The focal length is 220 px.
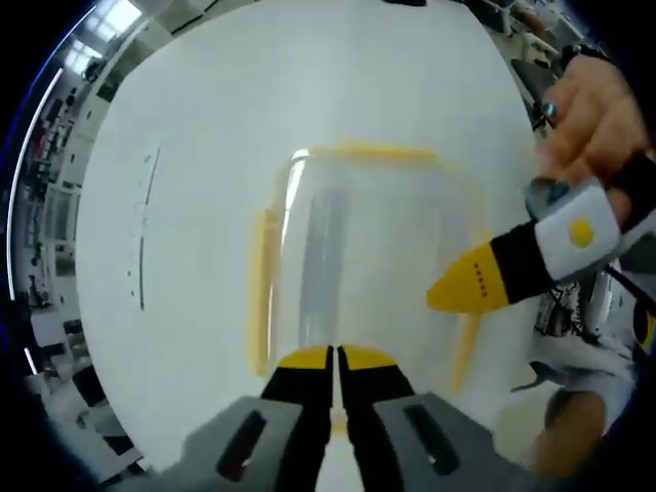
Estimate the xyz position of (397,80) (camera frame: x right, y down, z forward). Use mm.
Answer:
(75, -195, 192)

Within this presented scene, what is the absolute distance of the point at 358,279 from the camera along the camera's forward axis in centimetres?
19.6

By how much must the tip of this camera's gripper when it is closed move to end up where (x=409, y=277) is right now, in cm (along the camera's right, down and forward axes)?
(7.3, -2.1, 6.5)

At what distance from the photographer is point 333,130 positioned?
7.93 inches

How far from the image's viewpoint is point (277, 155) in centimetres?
20.9

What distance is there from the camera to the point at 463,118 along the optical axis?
18.1 centimetres

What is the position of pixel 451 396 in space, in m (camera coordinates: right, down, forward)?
(0.137, 0.174, 0.177)

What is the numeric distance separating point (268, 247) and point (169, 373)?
0.295 meters

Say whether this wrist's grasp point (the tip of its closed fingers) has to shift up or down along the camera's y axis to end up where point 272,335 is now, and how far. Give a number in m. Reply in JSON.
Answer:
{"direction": "down", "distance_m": 0.043}

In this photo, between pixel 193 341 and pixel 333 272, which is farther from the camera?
pixel 193 341

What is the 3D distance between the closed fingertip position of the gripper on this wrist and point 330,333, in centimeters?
8.1

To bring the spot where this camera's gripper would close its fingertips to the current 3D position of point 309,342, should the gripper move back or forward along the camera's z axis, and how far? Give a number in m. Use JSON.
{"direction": "forward", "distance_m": 0.076}

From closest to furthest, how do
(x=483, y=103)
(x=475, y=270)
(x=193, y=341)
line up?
1. (x=475, y=270)
2. (x=483, y=103)
3. (x=193, y=341)

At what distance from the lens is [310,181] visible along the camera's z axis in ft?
0.668

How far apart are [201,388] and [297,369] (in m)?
0.281

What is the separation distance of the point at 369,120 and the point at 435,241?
13.9 cm

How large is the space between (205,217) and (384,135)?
218 millimetres

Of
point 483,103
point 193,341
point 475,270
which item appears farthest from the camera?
point 193,341

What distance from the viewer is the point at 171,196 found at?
9.11 inches

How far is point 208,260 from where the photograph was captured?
21.9 centimetres

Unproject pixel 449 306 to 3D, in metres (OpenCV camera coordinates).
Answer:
(0.050, 0.026, 0.081)

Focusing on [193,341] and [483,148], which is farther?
[193,341]

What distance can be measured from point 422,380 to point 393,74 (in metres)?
0.351

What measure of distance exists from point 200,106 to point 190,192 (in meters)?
0.146

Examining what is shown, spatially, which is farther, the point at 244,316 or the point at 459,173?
the point at 244,316

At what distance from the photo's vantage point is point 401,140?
192 mm

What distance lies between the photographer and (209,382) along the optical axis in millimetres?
219
